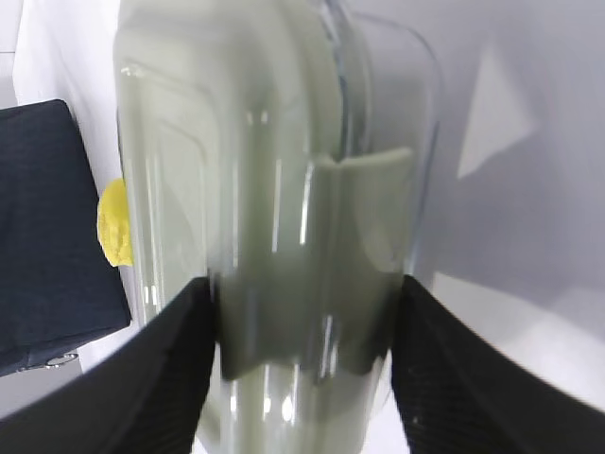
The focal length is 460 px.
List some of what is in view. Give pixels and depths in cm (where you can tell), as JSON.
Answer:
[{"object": "lunch box", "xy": [285, 189]}, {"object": "lemon", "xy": [114, 226], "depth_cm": 26.8}]

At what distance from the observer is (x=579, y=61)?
91mm

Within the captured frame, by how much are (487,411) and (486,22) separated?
0.082 m

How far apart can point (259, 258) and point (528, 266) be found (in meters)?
0.064

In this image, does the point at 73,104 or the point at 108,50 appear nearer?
the point at 108,50

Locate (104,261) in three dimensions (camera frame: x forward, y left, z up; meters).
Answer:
(0.436, 0.187, -0.048)

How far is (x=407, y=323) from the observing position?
0.328ft

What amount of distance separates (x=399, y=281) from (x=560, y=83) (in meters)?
0.054

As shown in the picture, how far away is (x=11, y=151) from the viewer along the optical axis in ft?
1.368

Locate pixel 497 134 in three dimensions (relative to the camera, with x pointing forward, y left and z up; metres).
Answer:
(0.108, -0.045, 0.017)

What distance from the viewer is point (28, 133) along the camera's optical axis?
431mm

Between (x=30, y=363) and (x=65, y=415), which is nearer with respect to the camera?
(x=65, y=415)

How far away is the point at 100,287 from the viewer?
16.84 inches

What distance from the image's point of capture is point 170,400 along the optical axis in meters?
0.081

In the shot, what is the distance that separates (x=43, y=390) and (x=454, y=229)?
0.899m

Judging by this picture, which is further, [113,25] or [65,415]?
[113,25]

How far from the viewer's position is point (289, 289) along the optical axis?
0.300 feet

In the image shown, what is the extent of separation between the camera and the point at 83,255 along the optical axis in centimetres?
42.5
